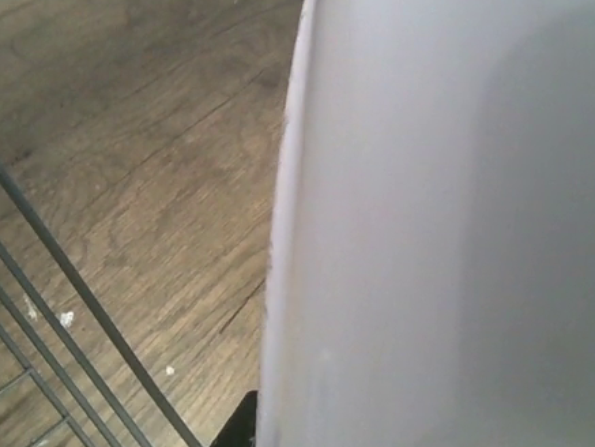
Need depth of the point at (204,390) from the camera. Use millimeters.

326 mm from the camera.

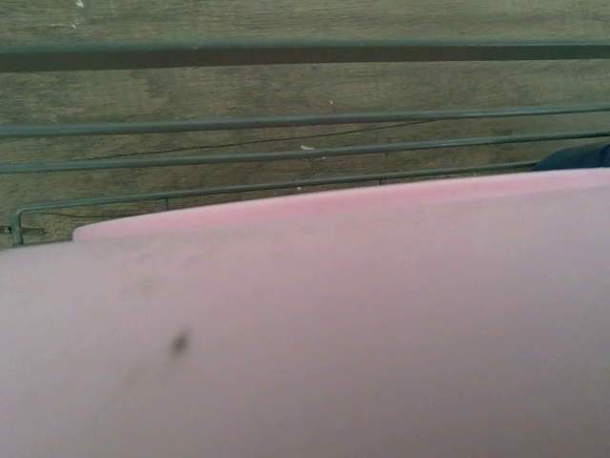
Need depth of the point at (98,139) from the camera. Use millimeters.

181 mm from the camera.

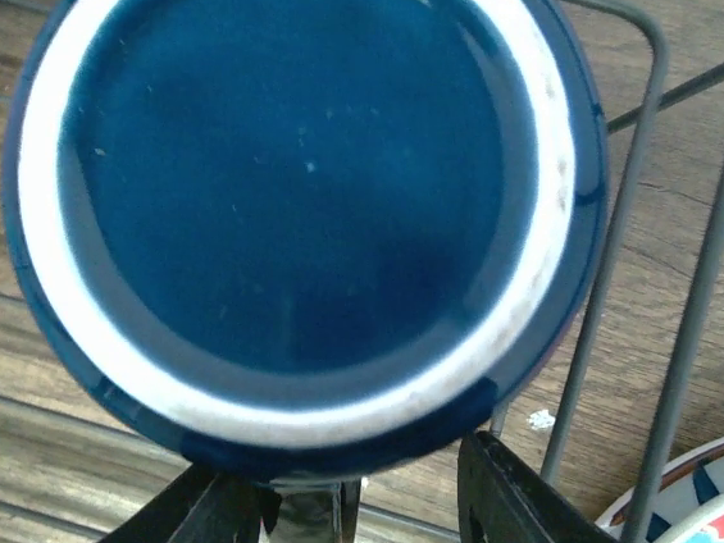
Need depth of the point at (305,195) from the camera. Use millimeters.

67 mm from the camera.

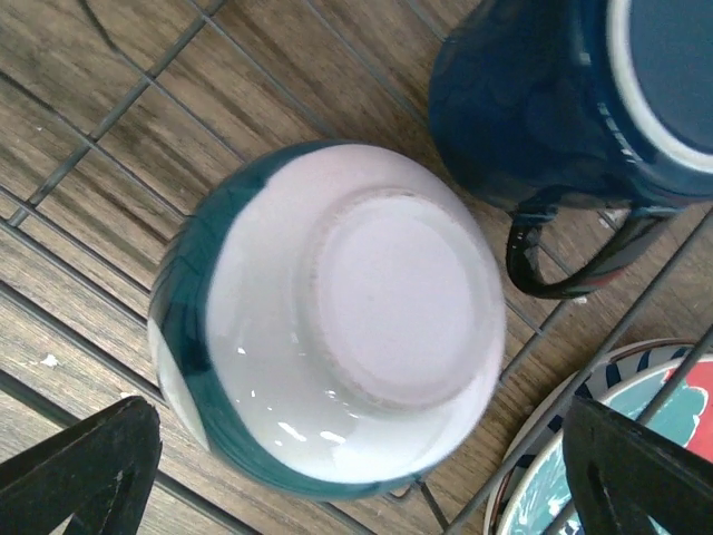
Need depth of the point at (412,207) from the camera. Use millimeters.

113 mm from the camera.

